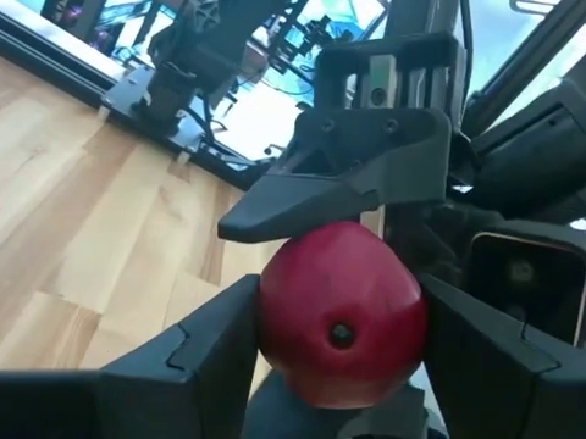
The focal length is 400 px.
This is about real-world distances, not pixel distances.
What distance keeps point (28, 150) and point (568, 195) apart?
420mm

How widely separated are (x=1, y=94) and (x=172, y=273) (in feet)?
0.858

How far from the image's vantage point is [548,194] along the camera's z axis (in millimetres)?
186

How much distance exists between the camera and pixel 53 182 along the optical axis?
1.172 ft

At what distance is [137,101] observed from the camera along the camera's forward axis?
20.57 inches

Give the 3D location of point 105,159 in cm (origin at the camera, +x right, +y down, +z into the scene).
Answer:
(-20.0, -6.5, 43.0)

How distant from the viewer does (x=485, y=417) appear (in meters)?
0.069

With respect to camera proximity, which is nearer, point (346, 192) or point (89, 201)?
point (346, 192)

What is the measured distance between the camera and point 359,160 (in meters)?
0.142

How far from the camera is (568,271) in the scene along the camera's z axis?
0.443ft

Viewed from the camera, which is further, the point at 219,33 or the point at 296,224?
the point at 219,33

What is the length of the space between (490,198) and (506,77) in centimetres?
40.2

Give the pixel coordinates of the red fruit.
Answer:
(340, 310)

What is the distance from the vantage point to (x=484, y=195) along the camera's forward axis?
0.659 ft

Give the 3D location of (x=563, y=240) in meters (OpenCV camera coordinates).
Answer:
(0.097, 0.008, 0.137)

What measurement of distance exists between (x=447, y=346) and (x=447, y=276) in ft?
0.273

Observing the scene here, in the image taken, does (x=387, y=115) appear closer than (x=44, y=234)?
Yes

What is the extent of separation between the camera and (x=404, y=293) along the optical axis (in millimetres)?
92
